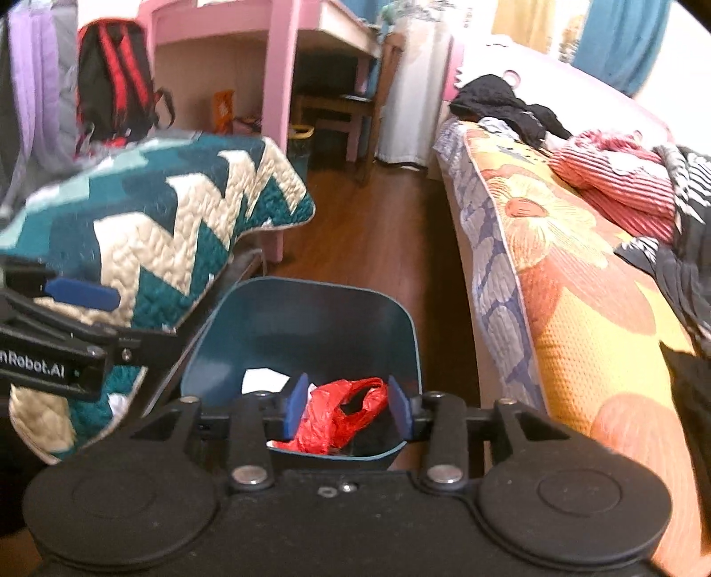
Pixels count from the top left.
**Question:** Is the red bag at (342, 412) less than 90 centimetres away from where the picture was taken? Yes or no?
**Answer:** Yes.

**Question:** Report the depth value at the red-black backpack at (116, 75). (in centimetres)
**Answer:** Looks like 48.2 centimetres.

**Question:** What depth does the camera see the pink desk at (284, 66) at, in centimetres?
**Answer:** Somewhere near 58.1 centimetres.

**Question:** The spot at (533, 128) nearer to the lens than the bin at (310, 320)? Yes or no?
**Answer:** No.

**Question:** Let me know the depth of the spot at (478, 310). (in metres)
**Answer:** 0.455 metres from the camera.

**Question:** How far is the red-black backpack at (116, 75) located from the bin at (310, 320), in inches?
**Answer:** Around 28.8 inches, point to point.

